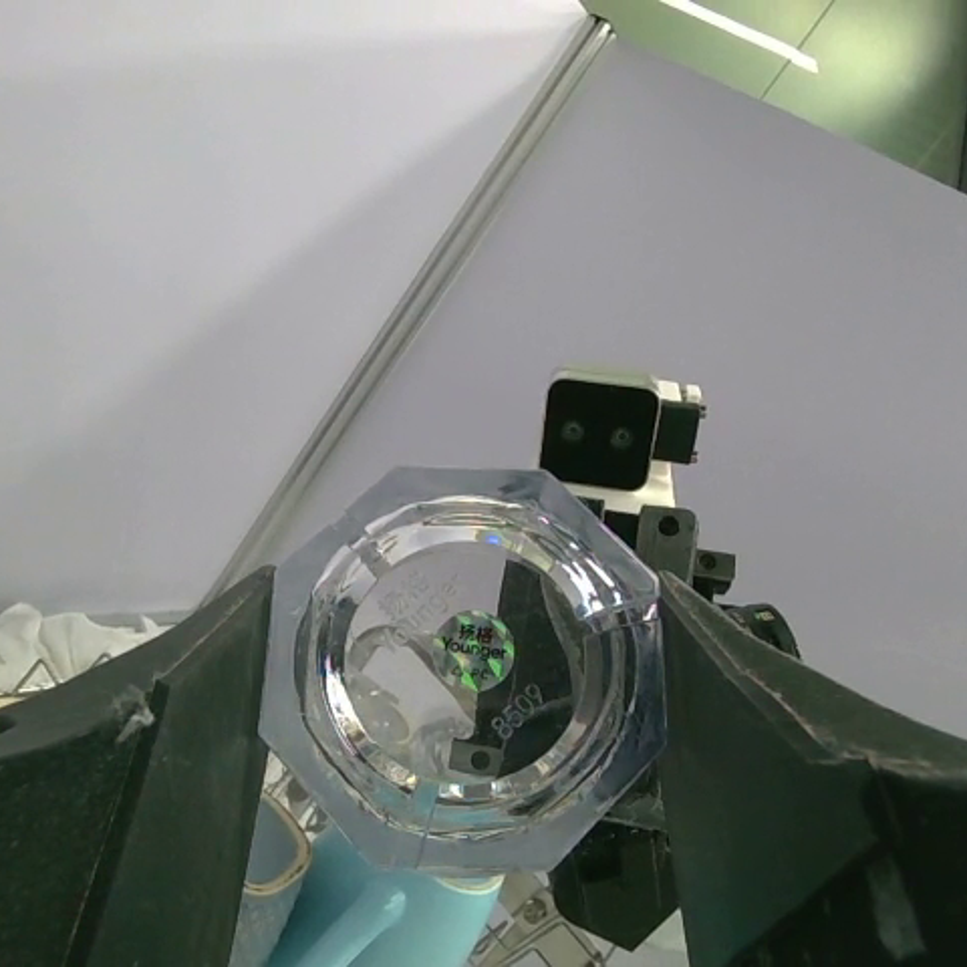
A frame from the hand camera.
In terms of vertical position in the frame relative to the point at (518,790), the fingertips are further up.
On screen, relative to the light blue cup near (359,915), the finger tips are higher.
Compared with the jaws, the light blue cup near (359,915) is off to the left.
